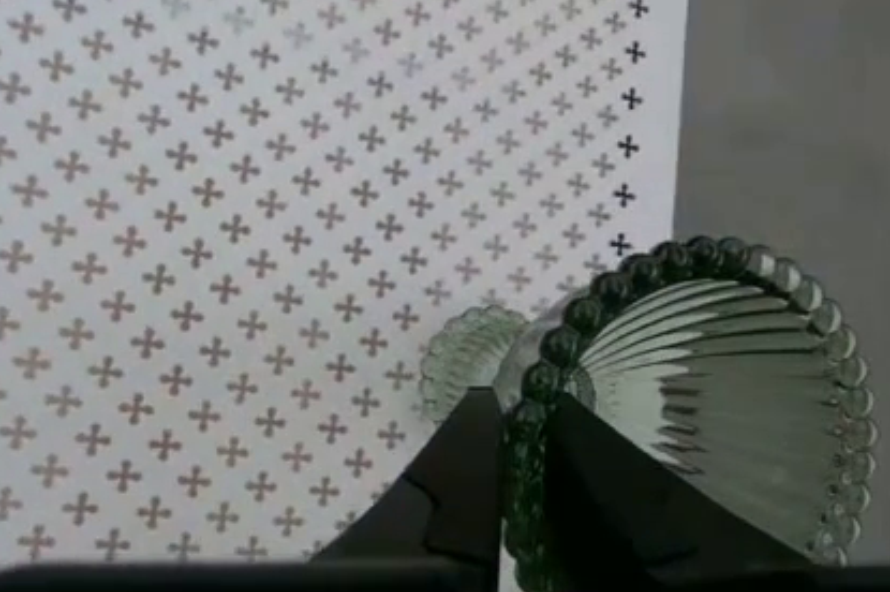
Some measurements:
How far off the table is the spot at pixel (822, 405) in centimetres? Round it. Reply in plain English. Its height is 9 centimetres.
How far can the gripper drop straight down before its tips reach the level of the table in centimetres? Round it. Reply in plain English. The tips are 8 centimetres up.
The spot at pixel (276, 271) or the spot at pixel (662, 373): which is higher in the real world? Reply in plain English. It's the spot at pixel (662, 373).
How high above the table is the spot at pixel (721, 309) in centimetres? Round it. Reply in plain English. It's 8 centimetres up.
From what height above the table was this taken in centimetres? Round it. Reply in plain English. It's 19 centimetres up.
